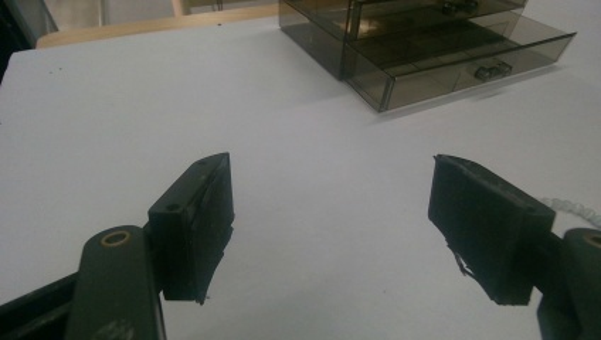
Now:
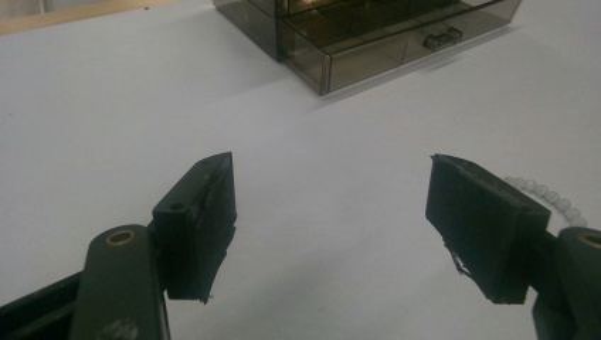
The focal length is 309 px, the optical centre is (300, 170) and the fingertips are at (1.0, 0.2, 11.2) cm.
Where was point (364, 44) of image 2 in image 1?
[423, 71]
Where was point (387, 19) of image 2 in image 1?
[438, 50]
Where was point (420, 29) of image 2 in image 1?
[473, 61]
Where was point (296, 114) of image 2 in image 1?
[356, 127]
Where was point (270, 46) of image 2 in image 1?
[333, 65]
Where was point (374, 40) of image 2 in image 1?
[431, 68]
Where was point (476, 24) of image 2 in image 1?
[525, 61]
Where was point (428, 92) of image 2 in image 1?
[477, 118]
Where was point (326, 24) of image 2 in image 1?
[382, 51]
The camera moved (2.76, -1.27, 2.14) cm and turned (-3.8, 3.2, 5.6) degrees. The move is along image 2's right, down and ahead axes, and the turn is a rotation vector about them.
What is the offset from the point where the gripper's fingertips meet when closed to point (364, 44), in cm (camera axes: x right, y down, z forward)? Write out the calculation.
Match in image 1: (423, 71)
Lens distortion: small
With the camera's turn undone = (423, 71) rotated by (3.8, -3.2, -5.6) degrees = (395, 39)
Disparity in x = 395 − 364 = 31 px
Pixels from centre = 395 − 300 = 95 px
Depth = (focal length × move right − pixels from centre × move ahead) ÷ disparity = (309 × 2.76 − 95 × 2.14) ÷ 31 = (852.84 − 203.3) ÷ 31 = 649.54 ÷ 31 = 21.0 cm
Right of the camera = (x − centre x) × depth ÷ focal length = (364 − 300) × 21.0 ÷ 309 = 4.3 cm
Down from the camera = (y − centre y) × depth ÷ focal length = (44 − 170) × 21.0 ÷ 309 = -8.6 cm
Offset = (right, down, depth) − fingertips = (4.3, -8.6, 21.0) − (1.0, 0.2, 11.2) = (3.3, -8.8, 9.8) cm
Would the fingertips close on that exact spot? no
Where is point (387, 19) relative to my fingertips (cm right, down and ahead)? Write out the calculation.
Match in image 1: (438, 50)
Lens distortion: small
With the camera's turn undone = (438, 50) rotated by (3.8, -3.2, -5.6) degrees = (408, 16)
Disparity in x = 408 − 387 = 21 px
Pixels from centre = 408 − 300 = 108 px
Depth = (focal length × move right − pixels from centre × move ahead) ÷ disparity = (309 × 2.76 − 108 × 2.14) ÷ 21 = (852.84 − 231.12) ÷ 21 = 621.72 ÷ 21 = 29.6 cm
Right of the camera ≈ 8.4 cm
Down from the camera ≈ -14.6 cm
Offset = (right, down, depth) − fingertips = (8.4, -14.6, 29.6) − (1.0, 0.2, 11.2) = (7.4, -14.8, 18.4) cm
Would the fingertips close on that exact spot? no
